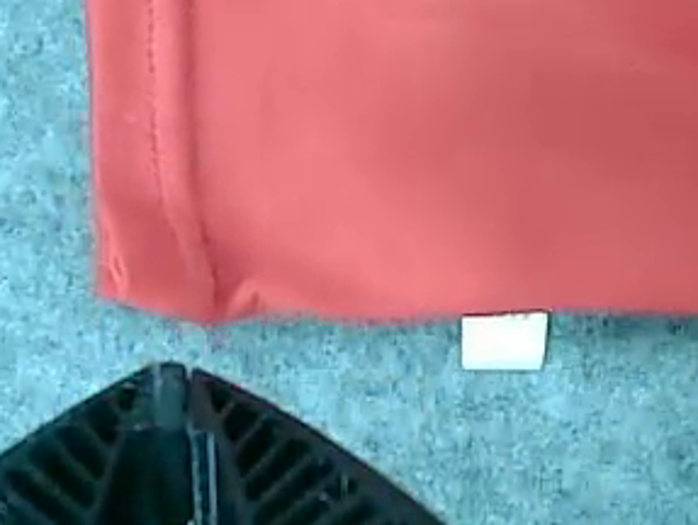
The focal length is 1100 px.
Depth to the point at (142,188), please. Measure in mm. about 193 millimetres
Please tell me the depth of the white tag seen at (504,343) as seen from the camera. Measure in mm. about 208 millimetres
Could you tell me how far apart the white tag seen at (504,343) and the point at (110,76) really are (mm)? about 87 millimetres
